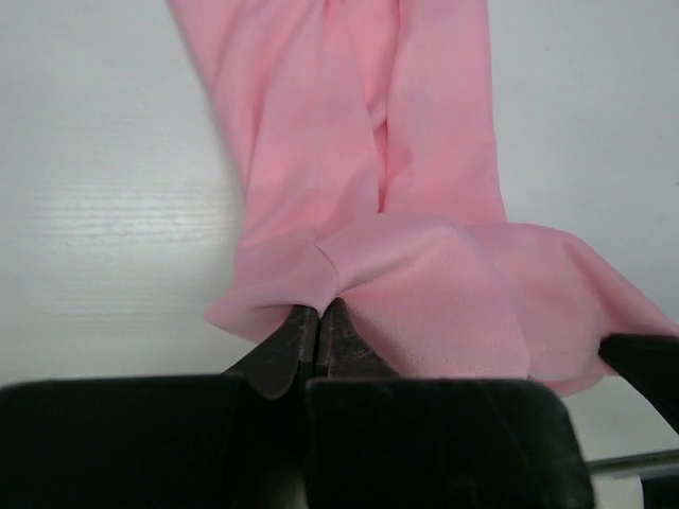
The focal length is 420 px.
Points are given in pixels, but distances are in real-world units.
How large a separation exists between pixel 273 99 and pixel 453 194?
0.143 meters

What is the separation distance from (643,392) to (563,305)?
0.178 ft

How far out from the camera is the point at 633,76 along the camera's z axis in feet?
1.208

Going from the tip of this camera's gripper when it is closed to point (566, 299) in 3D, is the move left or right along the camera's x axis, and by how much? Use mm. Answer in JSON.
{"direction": "right", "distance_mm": 107}

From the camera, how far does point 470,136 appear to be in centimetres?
31.3

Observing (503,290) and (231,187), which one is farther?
(231,187)

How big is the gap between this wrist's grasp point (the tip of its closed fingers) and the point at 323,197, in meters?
0.141

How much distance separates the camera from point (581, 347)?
0.193 meters

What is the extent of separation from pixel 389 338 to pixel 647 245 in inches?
13.33

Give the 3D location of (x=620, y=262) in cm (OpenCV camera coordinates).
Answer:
(24.2, 0.2, 35.8)

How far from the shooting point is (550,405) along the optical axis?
3.3 cm

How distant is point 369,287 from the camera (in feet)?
0.475

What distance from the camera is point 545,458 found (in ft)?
0.100

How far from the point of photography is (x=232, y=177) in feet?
0.905

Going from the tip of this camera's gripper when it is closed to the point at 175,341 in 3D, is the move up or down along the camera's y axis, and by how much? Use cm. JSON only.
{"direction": "down", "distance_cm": 3.6}

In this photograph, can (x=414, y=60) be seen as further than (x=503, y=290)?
Yes

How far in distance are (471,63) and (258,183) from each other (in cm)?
18.8

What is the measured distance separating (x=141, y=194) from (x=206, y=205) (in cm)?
4.0

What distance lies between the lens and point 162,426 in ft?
0.105

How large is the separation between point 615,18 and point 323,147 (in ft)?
0.997

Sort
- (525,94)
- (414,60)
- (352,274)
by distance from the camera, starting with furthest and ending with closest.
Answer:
1. (525,94)
2. (414,60)
3. (352,274)

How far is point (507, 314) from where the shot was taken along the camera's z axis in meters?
0.153

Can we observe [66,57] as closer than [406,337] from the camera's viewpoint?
No

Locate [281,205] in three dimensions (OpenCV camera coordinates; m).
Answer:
(-0.039, -0.036, 0.269)

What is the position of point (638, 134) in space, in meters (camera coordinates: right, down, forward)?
(0.265, -0.113, 0.368)

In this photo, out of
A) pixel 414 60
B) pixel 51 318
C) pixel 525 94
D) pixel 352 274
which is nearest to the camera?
pixel 352 274

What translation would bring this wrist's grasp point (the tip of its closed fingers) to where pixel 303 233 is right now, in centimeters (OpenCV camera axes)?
(-2.0, -3.4, 12.5)
